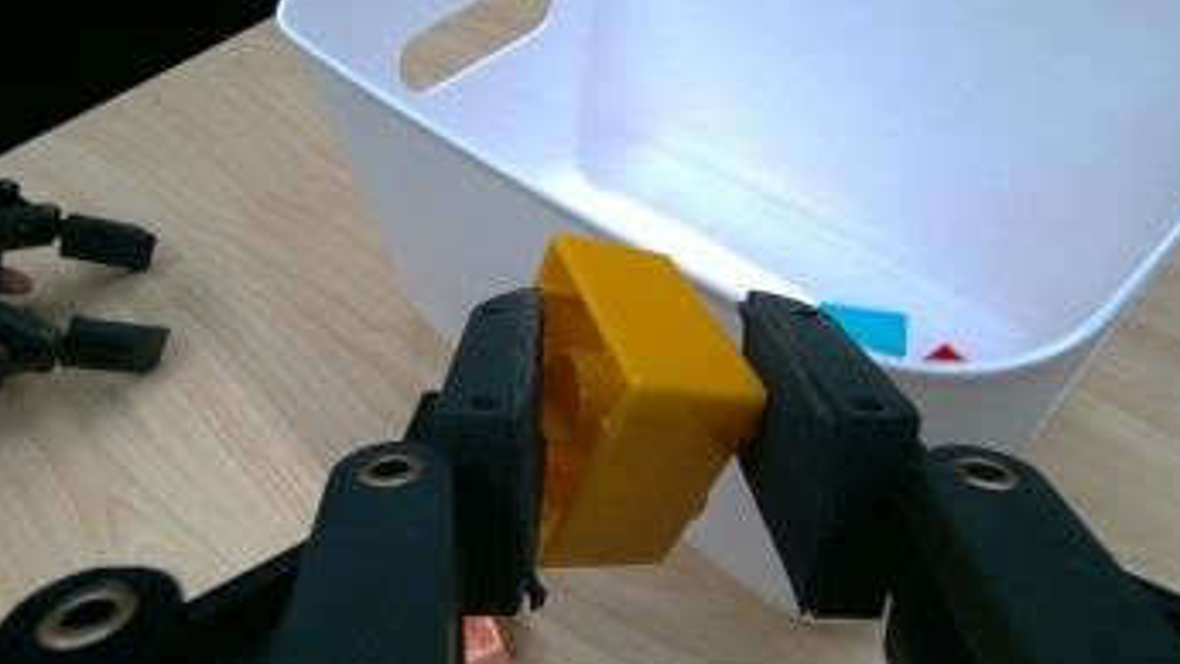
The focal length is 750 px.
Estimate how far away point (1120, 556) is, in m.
0.241
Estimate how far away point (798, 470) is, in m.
0.083
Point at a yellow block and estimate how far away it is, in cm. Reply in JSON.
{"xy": [651, 402], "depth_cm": 8.9}
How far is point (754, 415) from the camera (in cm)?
9.4
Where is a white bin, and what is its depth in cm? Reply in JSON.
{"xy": [914, 114], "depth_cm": 28.5}
